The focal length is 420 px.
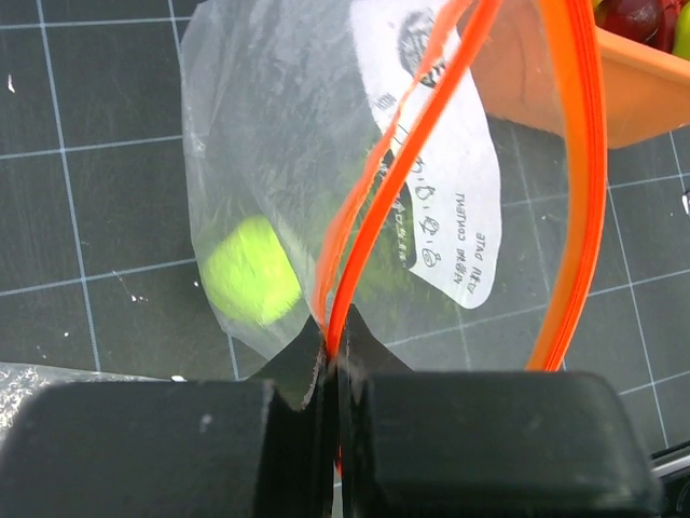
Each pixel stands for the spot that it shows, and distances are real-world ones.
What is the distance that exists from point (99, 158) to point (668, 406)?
61.7 cm

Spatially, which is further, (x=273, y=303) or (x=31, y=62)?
(x=31, y=62)

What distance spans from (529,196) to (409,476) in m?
0.454

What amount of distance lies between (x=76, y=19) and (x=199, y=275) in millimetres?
241

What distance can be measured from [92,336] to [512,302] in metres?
0.380

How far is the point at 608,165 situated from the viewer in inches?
18.45

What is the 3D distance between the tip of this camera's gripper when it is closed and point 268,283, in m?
0.093

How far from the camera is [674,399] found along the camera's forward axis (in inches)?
18.00

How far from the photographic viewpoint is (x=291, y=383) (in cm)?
8.4

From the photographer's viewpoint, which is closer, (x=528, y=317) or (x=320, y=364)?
(x=320, y=364)

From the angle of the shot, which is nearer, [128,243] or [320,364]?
[320,364]

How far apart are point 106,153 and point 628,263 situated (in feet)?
1.737

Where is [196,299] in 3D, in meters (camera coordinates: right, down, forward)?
(-0.126, 0.032, 0.357)

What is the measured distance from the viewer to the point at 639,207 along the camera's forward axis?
47.0 centimetres

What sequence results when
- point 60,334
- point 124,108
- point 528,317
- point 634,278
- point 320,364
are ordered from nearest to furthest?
point 320,364
point 60,334
point 124,108
point 528,317
point 634,278

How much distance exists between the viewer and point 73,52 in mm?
353

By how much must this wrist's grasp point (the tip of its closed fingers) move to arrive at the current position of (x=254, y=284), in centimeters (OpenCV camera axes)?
(-4.7, -0.5, 8.5)

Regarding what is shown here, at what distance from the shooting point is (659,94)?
12.29 inches

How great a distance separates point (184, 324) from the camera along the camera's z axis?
353 mm

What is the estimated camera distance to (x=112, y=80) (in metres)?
0.358

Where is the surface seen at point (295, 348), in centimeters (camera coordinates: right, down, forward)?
(-1.3, 2.2, 10.6)

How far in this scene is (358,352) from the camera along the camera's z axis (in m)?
0.102

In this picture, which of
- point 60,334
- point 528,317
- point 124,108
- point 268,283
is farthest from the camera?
point 528,317

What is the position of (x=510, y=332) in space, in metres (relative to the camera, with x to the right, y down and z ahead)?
(0.163, 0.071, 0.418)

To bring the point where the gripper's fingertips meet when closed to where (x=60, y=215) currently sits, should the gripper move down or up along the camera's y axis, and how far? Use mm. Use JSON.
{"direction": "up", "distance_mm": 55}

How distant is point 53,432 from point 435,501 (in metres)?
0.029

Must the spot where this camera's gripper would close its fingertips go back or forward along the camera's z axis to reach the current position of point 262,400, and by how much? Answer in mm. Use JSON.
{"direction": "back", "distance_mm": 112}
